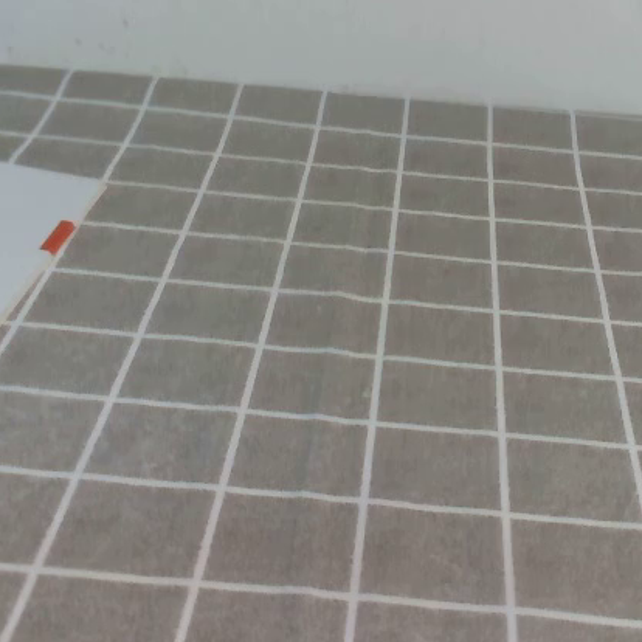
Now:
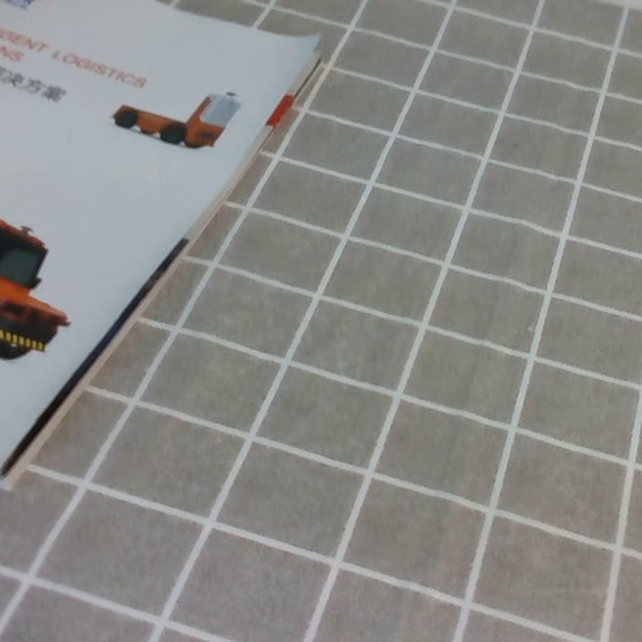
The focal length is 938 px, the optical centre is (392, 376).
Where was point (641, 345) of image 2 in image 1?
[489, 391]
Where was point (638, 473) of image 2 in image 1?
[515, 523]
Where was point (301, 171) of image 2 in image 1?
[80, 278]
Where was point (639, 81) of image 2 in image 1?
[434, 158]
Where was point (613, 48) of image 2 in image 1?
[401, 135]
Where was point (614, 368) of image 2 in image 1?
[466, 419]
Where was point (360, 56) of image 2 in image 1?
[138, 168]
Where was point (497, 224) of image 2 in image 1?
[310, 299]
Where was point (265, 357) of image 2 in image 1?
[49, 475]
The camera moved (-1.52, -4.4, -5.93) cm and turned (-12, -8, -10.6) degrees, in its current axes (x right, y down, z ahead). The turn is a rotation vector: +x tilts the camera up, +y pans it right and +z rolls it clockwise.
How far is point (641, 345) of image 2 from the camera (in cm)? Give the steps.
Match in image 1: (489, 391)
Lens distortion: small
Without the rotation = (489, 391) rotated by (12, 8, 10.6) degrees = (641, 222)
Disparity in y = 222 - 345 = -123 px
Pixels from centre = 222 - 376 = -154 px
Depth = (focal length * move down - pixels from centre * move ahead) / disparity = (938 * (-4.4) - (-154) * (-5.93)) / (-123) = (-4127.2 - 913.22) / (-123) = -5040.42 / (-123) = 41.0 cm
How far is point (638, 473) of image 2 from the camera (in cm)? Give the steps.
Match in image 1: (515, 523)
Lens distortion: small
Without the rotation = (515, 523) rotated by (12, 8, 10.6) degrees = (637, 360)
Disparity in y = 360 - 473 = -113 px
Pixels from centre = 360 - 376 = -16 px
Depth = (focal length * move down - pixels from centre * move ahead) / disparity = (938 * (-4.4) - (-16) * (-5.93)) / (-113) = (-4127.2 - 94.88) / (-113) = -4222.08 / (-113) = 37.4 cm
